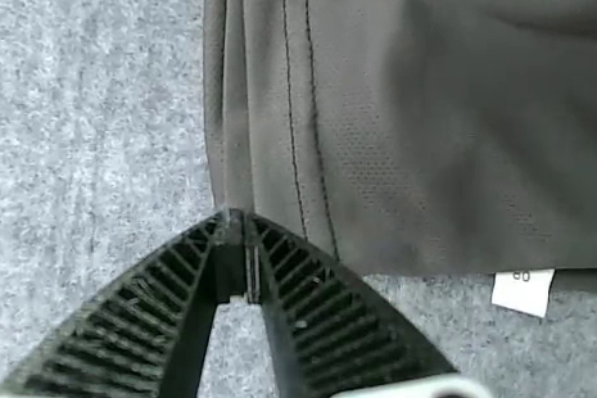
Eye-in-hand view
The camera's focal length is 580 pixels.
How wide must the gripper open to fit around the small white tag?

1.5 centimeters

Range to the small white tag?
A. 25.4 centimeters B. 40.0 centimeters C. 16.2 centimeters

C.

